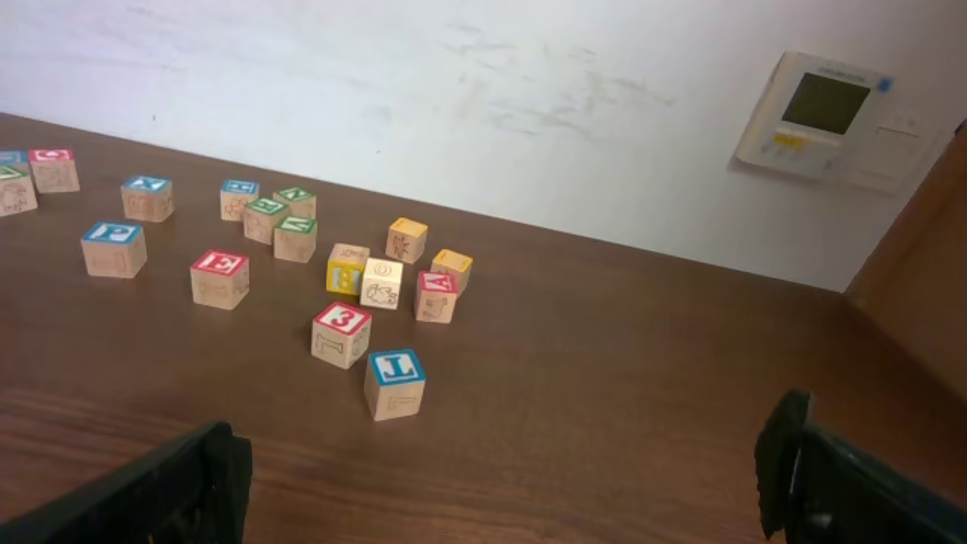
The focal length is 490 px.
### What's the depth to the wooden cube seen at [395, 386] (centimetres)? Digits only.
29.8

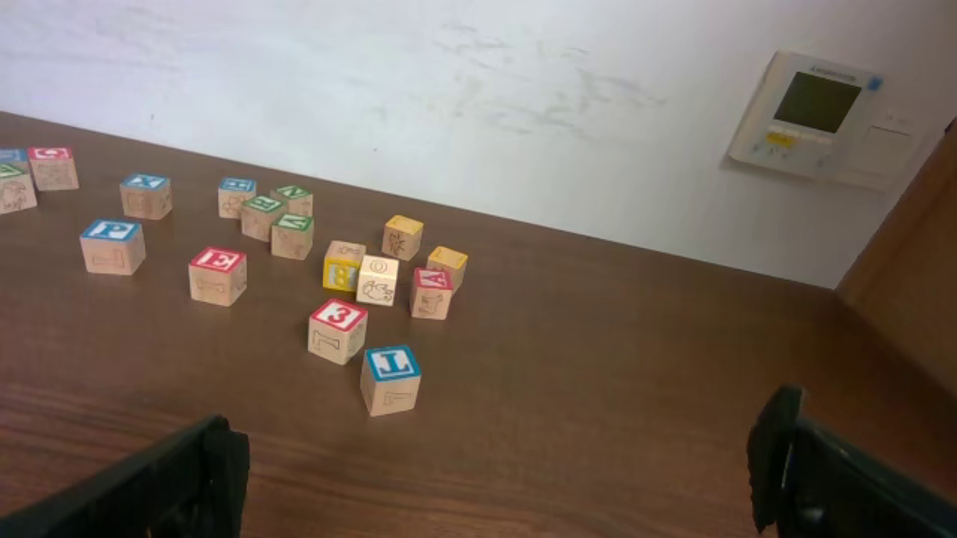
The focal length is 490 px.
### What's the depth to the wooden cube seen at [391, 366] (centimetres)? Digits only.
30.7

